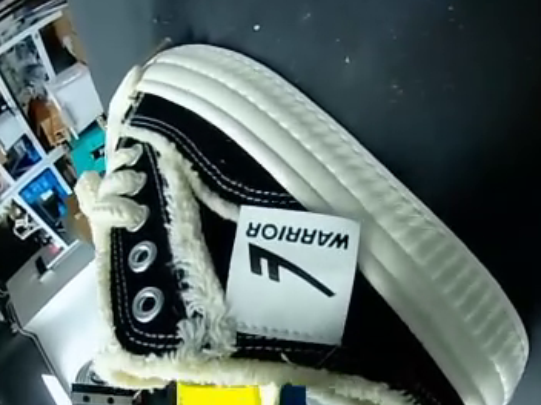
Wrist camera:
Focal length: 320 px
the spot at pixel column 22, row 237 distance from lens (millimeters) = 2443
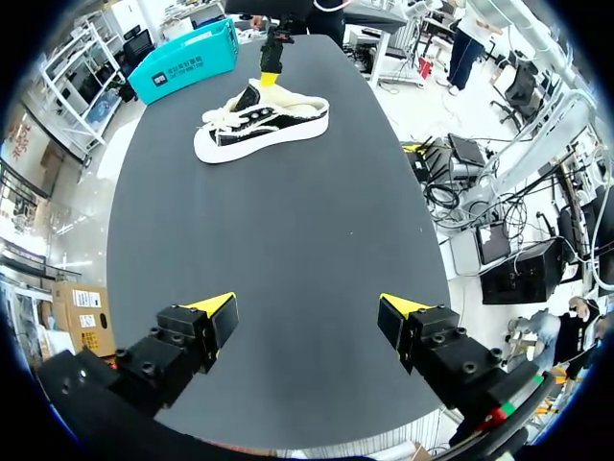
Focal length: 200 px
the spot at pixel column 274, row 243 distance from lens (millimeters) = 300
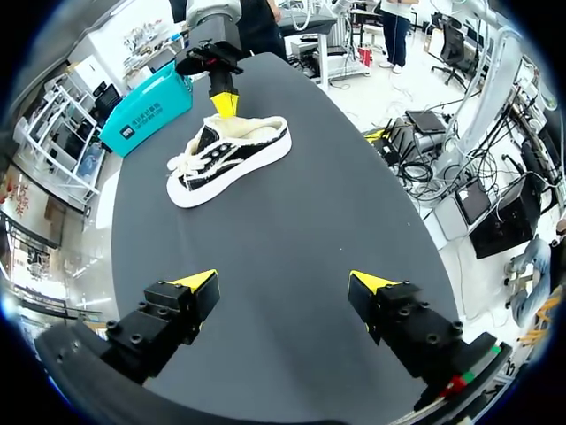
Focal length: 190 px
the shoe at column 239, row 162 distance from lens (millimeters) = 309
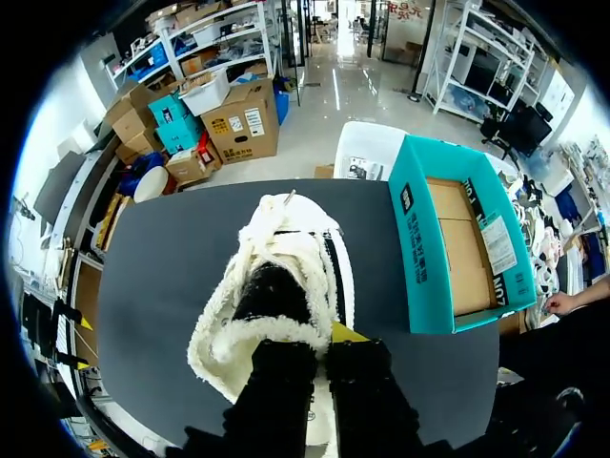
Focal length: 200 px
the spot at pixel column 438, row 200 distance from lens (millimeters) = 420
